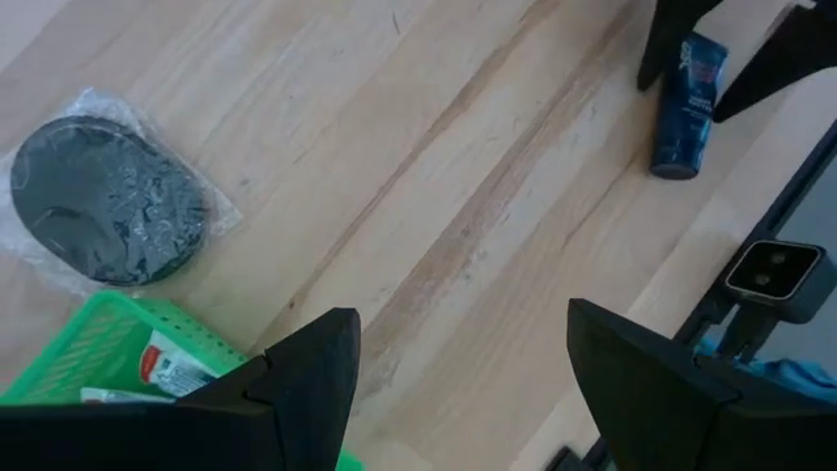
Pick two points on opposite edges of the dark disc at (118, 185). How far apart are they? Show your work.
Actual size ≈ 7.7 cm
Opposite edges: (64, 259), (150, 142)
Size in pixels = √((150 - 64)² + (259 - 142)²) = 145 px
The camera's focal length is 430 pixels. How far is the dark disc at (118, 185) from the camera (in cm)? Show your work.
Depth = focal length · actual size / size in pixels = 430 · 7.7 / 145 = 22.8 cm
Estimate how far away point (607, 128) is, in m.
0.285
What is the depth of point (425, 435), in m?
0.276
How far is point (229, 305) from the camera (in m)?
0.247
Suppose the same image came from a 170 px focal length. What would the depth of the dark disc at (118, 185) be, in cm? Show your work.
Depth = focal length · actual size / size in pixels = 170 · 7.7 / 145 = 9.0 cm
